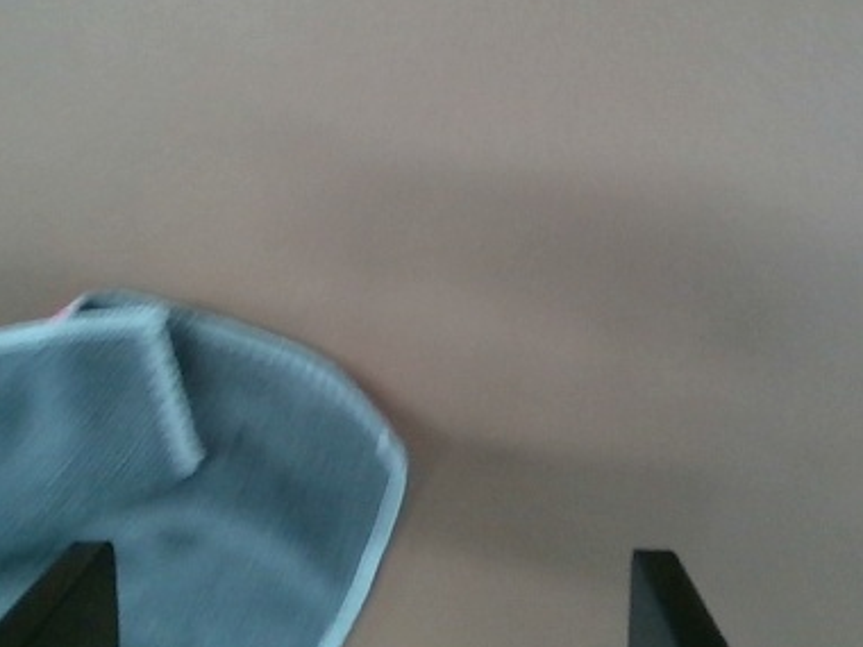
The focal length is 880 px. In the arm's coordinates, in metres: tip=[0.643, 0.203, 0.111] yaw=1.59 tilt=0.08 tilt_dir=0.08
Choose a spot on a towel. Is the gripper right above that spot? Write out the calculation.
Towel: at (48, 496)
Spot straight below the gripper: (398, 373)
Error right in the image ≈ -0.103 m
Error up in the image ≈ -0.029 m
Image right, in the arm's axes = (cos(yaw), sin(yaw)) = (cos(1.59), sin(1.59)) = (-0.019, 1.000)
Image up, in the arm's axes = (-sin(yaw), cos(yaw)) = (-1.000, -0.019)
Move = error right * image right + error up * image up = -0.103 * (-0.019, 1.000) + (-0.029) * (-1.000, -0.019) = (0.031, -0.102) m
New position = tip + move = (0.643, 0.203) + (0.031, -0.102) = (0.674, 0.101) m
Length of the move = sqrt(0.031^2 + (-0.102)^2) = 0.107 m
Lined up (within 0.02 m)? 0.107 >= 0.02, so no
